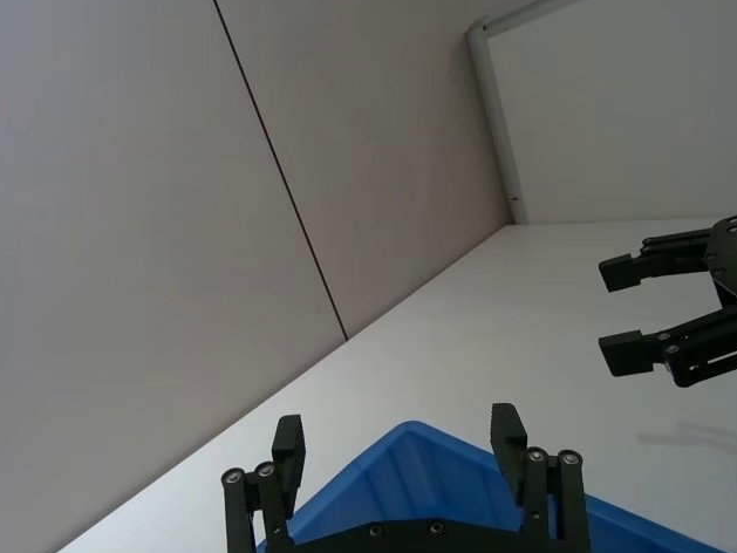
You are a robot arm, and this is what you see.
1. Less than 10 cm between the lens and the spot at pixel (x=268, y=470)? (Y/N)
N.
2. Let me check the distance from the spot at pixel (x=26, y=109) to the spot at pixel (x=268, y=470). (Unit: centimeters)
42 cm.
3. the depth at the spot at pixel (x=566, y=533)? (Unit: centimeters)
13 cm.
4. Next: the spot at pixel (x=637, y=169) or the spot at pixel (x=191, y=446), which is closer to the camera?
The spot at pixel (x=191, y=446).
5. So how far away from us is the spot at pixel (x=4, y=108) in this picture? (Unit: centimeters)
40 cm.
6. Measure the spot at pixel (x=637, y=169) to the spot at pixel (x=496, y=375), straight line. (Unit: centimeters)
43 cm.
